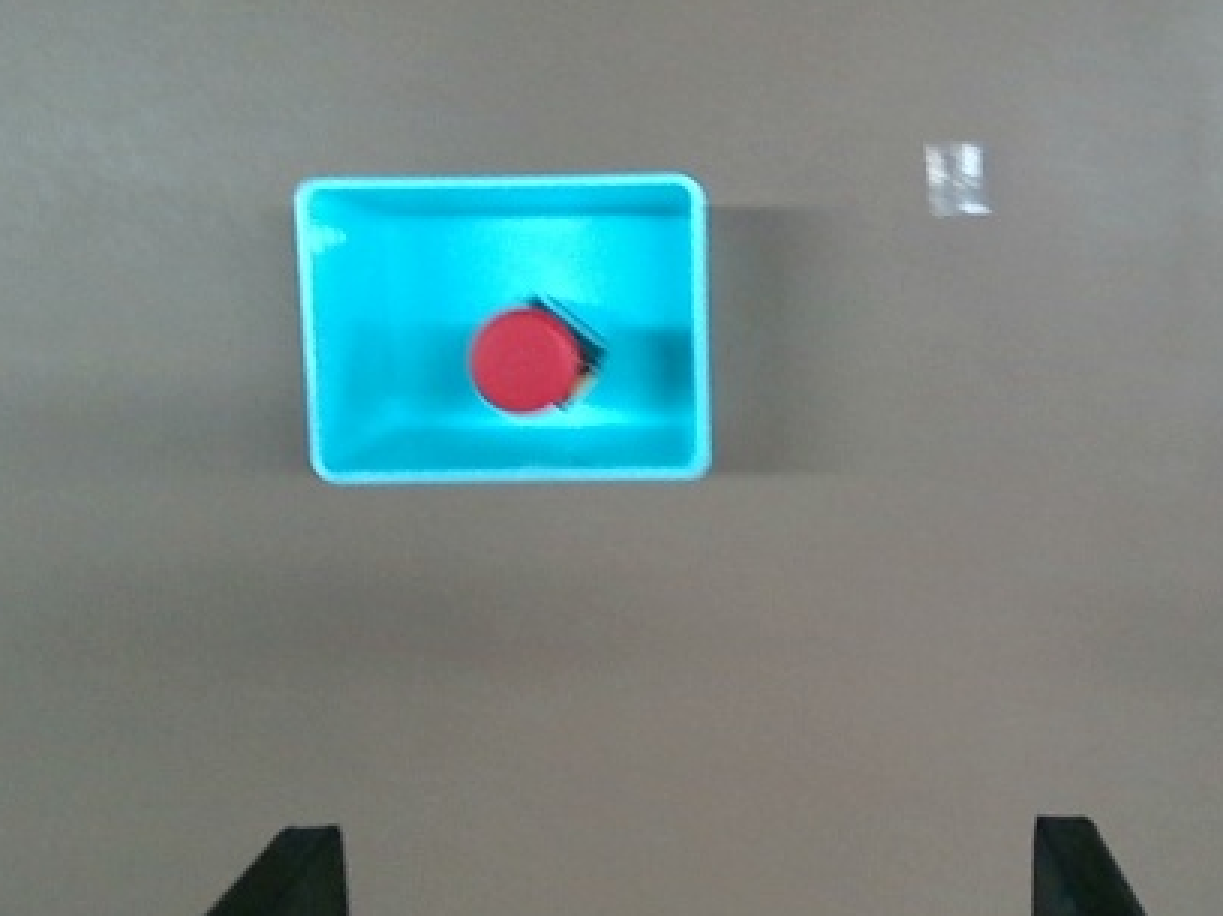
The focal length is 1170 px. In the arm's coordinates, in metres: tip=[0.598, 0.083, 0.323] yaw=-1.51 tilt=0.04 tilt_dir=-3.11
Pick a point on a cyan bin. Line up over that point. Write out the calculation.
Cyan bin: pixel (503, 196)
Spot straight below the gripper: (746, 457)
Error right in the image ≈ -0.089 m
Error up in the image ≈ 0.109 m
Image right, in the arm's axes = (cos(yaw), sin(yaw)) = (cos(-1.51), sin(-1.51)) = (0.061, -0.998)
Image up, in the arm's axes = (-sin(yaw), cos(yaw)) = (0.998, 0.061)
Move = error right × image right + error up × image up = -0.089 × (0.061, -0.998) + 0.109 × (0.998, 0.061) = (0.103, 0.095) m
Target = tip + move = (0.598, 0.083) + (0.103, 0.095) = (0.701, 0.178) m
Distance to move = √(0.103² + 0.095²) = 0.140 m
Already lined up (within 0.02 m)? 0.140 ≥ 0.02, so no
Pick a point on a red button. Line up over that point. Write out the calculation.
Red button: pixel (518, 355)
Spot straight below the gripper: (746, 457)
Error right in the image ≈ -0.077 m
Error up in the image ≈ 0.051 m
Image right, in the arm's axes = (cos(yaw), sin(yaw)) = (cos(-1.51), sin(-1.51)) = (0.061, -0.998)
Image up, in the arm's axes = (-sin(yaw), cos(yaw)) = (0.998, 0.061)
Move = error right × image right + error up × image up = -0.077 × (0.061, -0.998) + 0.051 × (0.998, 0.061) = (0.046, 0.080) m
Target = tip + move = (0.598, 0.083) + (0.046, 0.080) = (0.644, 0.163) m
Distance to move = √(0.046² + 0.080²) = 0.092 m
Already lined up (within 0.02 m)? 0.092 ≥ 0.02, so no
